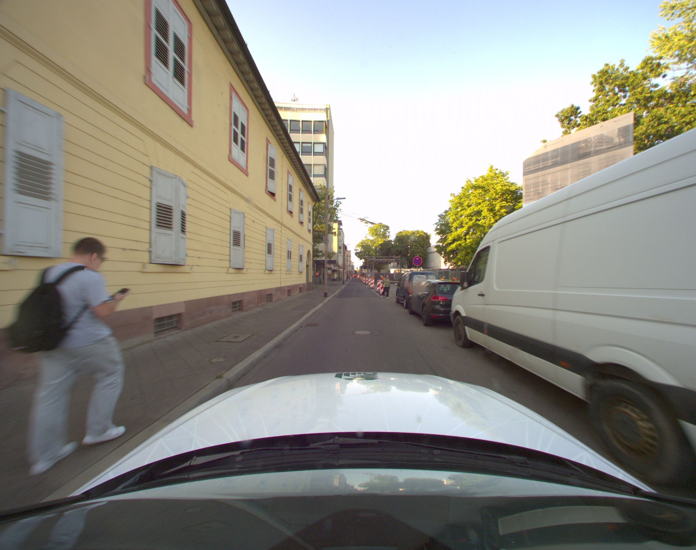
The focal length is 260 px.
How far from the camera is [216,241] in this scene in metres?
8.07

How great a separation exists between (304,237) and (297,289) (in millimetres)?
4622

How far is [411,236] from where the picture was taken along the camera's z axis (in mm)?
72207

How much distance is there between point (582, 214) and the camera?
2.65m

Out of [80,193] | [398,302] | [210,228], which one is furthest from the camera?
[398,302]

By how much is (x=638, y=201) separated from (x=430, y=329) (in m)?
5.80

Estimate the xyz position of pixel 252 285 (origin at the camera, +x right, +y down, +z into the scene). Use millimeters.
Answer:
(-4181, 508, 10890)

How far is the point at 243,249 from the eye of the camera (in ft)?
31.2

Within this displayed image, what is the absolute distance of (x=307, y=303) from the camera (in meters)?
13.9

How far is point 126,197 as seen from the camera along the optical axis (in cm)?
490

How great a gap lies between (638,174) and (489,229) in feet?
8.20

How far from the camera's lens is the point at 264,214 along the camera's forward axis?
1221 cm

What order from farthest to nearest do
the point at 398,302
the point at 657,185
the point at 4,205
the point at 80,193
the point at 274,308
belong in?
1. the point at 398,302
2. the point at 274,308
3. the point at 80,193
4. the point at 4,205
5. the point at 657,185

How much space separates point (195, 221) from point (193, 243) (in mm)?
628

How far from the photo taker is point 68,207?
385cm

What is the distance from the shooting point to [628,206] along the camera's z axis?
218 cm

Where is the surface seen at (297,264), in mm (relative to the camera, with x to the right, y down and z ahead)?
(-4053, -628, 18909)

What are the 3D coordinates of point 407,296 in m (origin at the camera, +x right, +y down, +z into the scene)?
(2.55, 1.05, 12.14)

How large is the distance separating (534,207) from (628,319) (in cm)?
188

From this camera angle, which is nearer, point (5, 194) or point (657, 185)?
point (657, 185)

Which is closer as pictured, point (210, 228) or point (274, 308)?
point (210, 228)

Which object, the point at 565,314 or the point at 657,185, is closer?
the point at 657,185

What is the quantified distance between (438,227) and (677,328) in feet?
151
